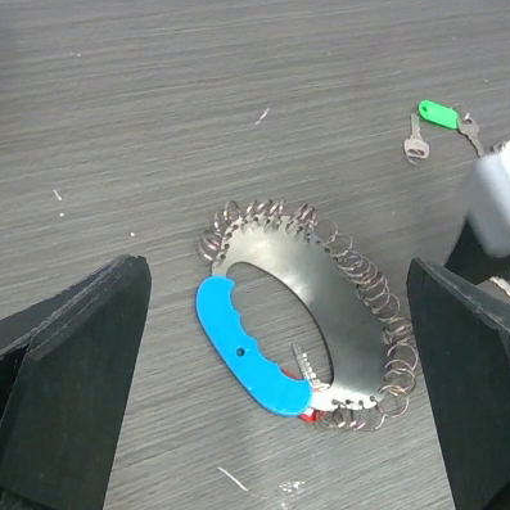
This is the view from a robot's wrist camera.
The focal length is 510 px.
Q: Judging by the camera image, is 'the gripper is not to the left of the plain silver key at (418, 149)' true or false?
A: false
Q: Suppose a hand presses on the camera-view left side of the green key at (434, 112) and shoves it sideways; will the green key at (434, 112) go toward the gripper or away from the gripper?
A: away from the gripper
